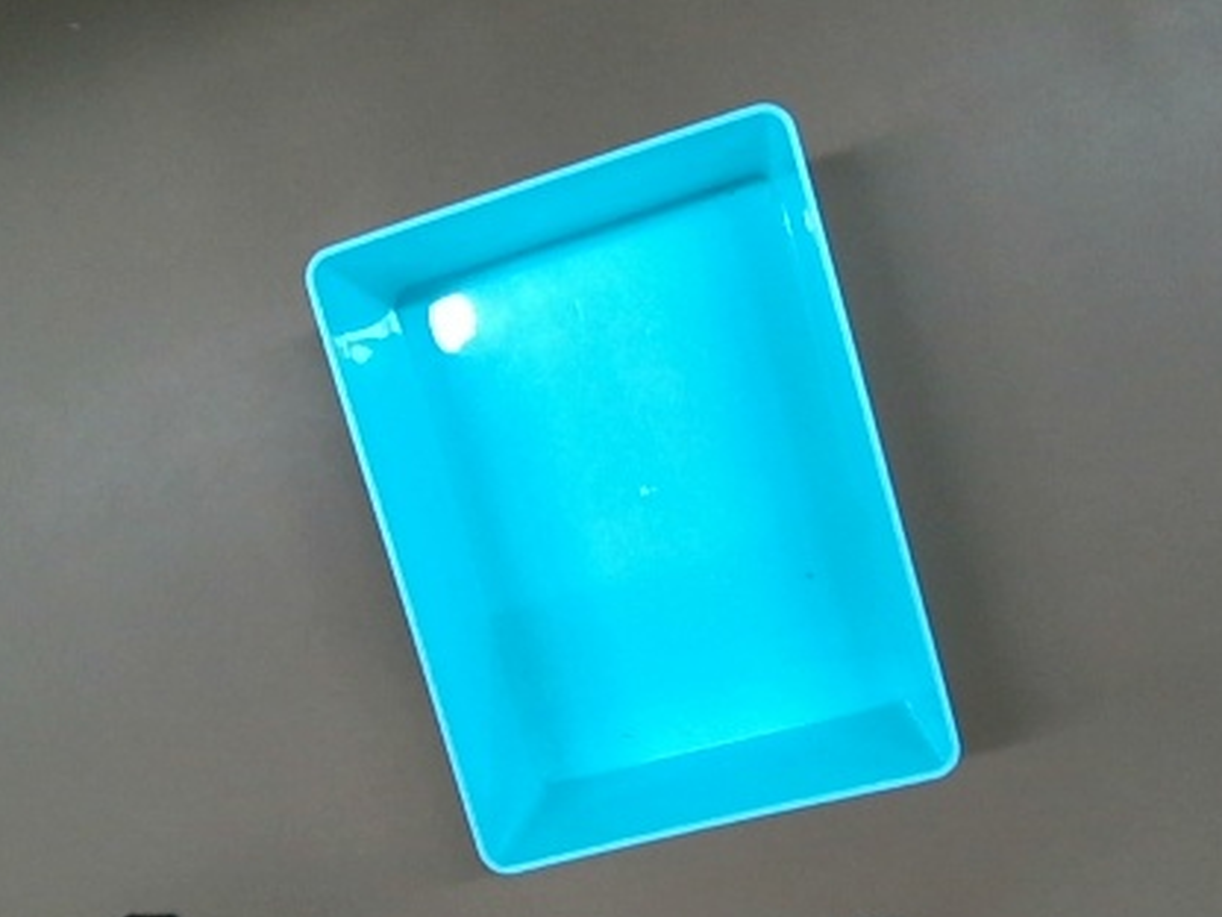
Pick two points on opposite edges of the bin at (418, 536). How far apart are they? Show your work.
Physical size ≈ 32.2 cm
Opposite edges: (543, 178), (727, 822)
Apparent size = √((727 − 543)² + (822 − 178)²) = 670 px
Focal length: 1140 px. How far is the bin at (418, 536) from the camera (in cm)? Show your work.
Distance = focal length × physical size ÷ apparent size = 1140 × 32.2 ÷ 670 = 54.8 cm
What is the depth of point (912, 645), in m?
0.55
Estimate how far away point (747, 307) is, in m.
0.60
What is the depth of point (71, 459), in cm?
67.6
